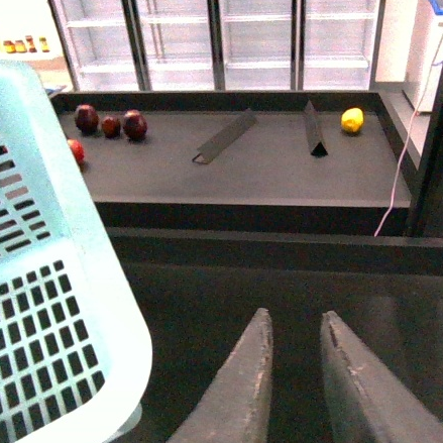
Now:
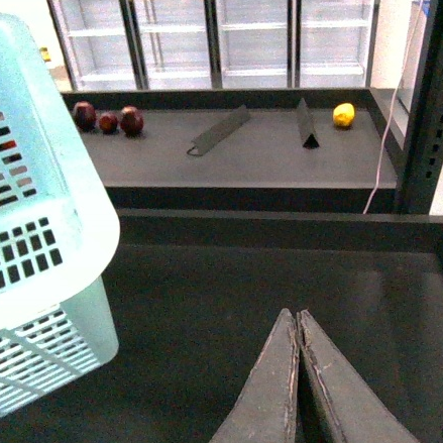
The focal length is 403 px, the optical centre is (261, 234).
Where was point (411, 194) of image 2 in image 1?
[427, 217]
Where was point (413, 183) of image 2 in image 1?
[429, 206]
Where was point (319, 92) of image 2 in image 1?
[326, 95]
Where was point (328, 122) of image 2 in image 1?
[336, 127]
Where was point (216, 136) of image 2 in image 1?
[222, 143]
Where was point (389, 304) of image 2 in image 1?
[403, 334]
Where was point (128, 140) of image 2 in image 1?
[132, 146]
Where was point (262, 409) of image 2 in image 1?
on the gripper
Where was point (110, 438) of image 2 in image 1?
out of view
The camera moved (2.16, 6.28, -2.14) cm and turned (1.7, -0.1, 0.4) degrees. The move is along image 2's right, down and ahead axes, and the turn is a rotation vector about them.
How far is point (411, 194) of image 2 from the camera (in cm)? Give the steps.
In image 1: (427, 217)
Lens distortion: small
With the camera's turn undone = (427, 217) rotated by (-1.7, 0.1, -0.4) degrees = (428, 228)
Disparity in y = 228 - 194 = 34 px
Pixels from centre = 228 - 234 = -6 px
Depth = (focal length * move down - pixels from centre * move ahead) / disparity = (403 * 6.28 - (-6) * (-2.14)) / 34 = (2530.84 - 12.84) / 34 = 2518 / 34 = 74.1 cm
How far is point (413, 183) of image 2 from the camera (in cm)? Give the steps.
In image 1: (429, 206)
Lens distortion: small
With the camera's turn undone = (429, 206) rotated by (-1.7, 0.1, -0.4) degrees = (429, 217)
Disparity in y = 217 - 183 = 34 px
Pixels from centre = 217 - 234 = -17 px
Depth = (focal length * move down - pixels from centre * move ahead) / disparity = (403 * 6.28 - (-17) * (-2.14)) / 34 = (2530.84 - 36.38) / 34 = 2494.46 / 34 = 73.4 cm
